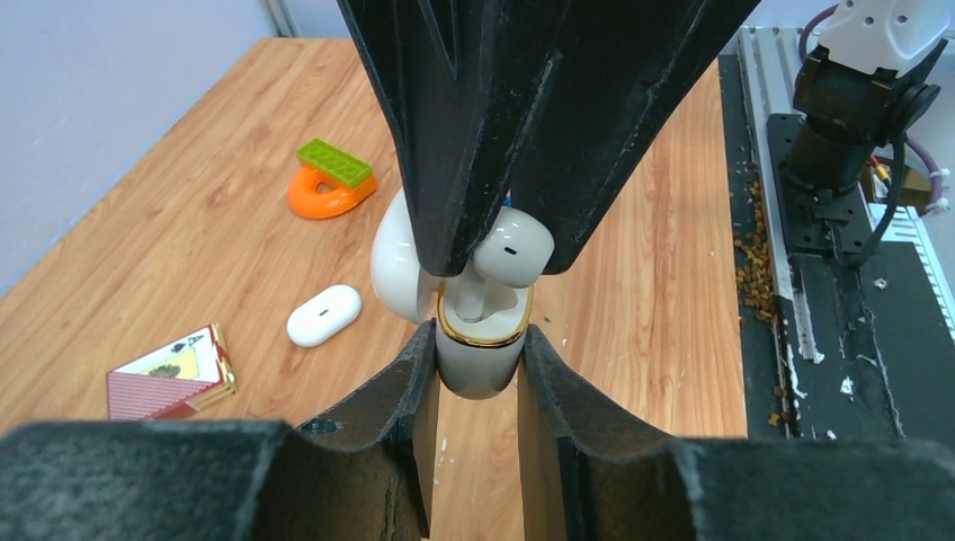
measured depth of the plain white oval pebble seen at (x=323, y=316)	0.414m.
the plain white oval pebble seen at (x=323, y=316) aperture needed	0.037m.
approx. length of the plain white oval pebble seen at (x=323, y=316)	0.067m.
